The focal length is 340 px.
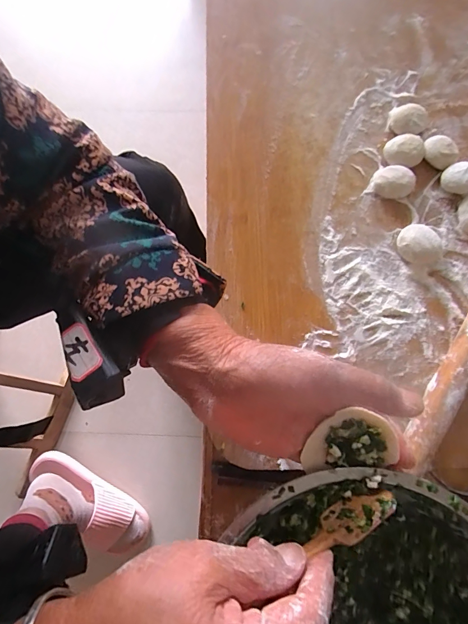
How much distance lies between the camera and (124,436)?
72.2 centimetres

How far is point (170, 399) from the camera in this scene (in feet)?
2.37

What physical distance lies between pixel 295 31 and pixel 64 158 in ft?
1.01

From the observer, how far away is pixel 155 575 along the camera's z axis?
0.546 ft

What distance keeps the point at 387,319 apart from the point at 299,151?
0.616 ft

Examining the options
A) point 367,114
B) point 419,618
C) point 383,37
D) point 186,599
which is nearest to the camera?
point 186,599

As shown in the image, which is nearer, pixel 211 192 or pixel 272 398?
pixel 272 398

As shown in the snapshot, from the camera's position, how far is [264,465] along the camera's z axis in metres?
0.29

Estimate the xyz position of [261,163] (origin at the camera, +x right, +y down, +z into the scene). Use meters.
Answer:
(0.027, -0.150, 0.333)

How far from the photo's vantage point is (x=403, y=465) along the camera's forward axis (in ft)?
0.77

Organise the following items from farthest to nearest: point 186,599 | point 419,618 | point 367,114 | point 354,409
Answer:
point 367,114, point 419,618, point 354,409, point 186,599

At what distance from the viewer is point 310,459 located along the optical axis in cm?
24.2

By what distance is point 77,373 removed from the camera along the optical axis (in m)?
0.21

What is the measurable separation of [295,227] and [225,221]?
0.222 ft

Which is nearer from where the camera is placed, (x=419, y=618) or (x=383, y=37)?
(x=419, y=618)

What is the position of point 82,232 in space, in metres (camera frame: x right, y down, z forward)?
(-0.102, -0.053, 0.219)

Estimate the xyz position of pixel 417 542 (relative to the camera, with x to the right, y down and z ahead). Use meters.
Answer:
(0.137, 0.172, 0.261)

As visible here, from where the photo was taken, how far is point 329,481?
0.24 meters

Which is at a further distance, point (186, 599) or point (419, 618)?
point (419, 618)

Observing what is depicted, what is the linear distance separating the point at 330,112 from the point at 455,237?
17.8 centimetres

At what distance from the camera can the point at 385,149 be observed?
334mm

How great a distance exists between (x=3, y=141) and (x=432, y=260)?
1.116 feet

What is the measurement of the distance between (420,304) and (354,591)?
0.24 meters
